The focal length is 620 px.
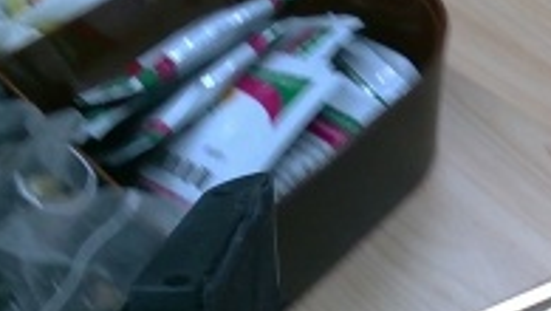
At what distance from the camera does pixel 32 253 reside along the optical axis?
0.602 ft

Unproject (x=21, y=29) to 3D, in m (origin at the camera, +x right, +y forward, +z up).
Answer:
(-0.096, 0.260, 0.048)

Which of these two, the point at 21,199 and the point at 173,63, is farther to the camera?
the point at 173,63

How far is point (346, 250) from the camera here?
224 mm

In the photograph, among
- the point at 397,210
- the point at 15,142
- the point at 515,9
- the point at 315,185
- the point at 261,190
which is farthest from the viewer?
the point at 515,9

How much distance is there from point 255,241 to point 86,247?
106mm

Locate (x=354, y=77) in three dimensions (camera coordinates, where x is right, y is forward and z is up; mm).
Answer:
(31, 233, 30)

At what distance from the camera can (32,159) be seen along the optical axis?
0.204 m

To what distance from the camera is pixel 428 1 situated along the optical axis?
0.218 metres

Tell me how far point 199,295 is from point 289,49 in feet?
0.586

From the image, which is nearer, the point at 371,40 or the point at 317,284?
the point at 317,284

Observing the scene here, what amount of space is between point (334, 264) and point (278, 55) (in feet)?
0.267

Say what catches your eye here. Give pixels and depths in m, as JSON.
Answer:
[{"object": "compartment box", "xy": [363, 185], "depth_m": 0.204}]

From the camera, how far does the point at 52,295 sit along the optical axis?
7.09 inches

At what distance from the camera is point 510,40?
28.4 centimetres

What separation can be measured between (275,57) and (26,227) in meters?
0.101

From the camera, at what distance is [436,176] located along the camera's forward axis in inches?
9.56

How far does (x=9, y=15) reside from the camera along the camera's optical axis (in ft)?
0.904
